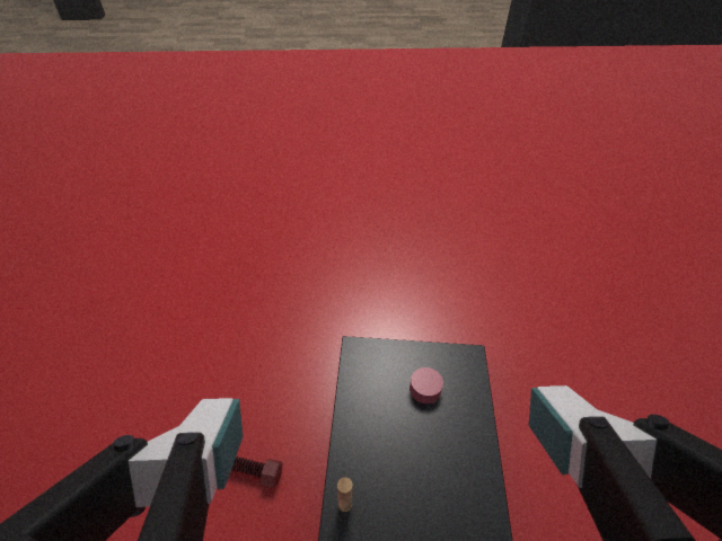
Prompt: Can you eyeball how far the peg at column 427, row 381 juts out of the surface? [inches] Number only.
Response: 0.3

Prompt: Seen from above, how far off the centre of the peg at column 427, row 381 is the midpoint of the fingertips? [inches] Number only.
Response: 1.9

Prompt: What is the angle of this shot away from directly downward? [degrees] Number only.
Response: 45

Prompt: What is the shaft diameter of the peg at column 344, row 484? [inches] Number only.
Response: 0.2

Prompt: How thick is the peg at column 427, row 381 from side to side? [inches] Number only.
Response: 0.6

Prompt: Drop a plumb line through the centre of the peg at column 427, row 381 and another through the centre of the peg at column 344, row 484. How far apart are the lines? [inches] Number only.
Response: 2.4

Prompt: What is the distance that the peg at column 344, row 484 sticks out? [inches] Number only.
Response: 0.8

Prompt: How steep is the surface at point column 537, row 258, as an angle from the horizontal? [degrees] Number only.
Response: 0

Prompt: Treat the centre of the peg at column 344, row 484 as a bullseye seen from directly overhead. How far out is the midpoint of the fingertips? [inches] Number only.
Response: 0.6

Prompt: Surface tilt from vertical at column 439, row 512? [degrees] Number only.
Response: 90

